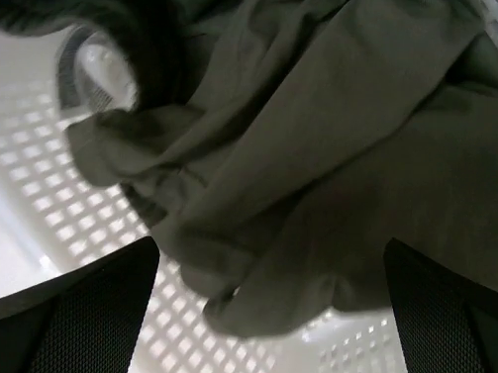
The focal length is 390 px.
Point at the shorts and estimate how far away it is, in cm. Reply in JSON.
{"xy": [346, 135], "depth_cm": 15.8}
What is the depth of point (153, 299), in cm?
22.7
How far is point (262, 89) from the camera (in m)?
0.174
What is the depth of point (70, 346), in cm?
8.8
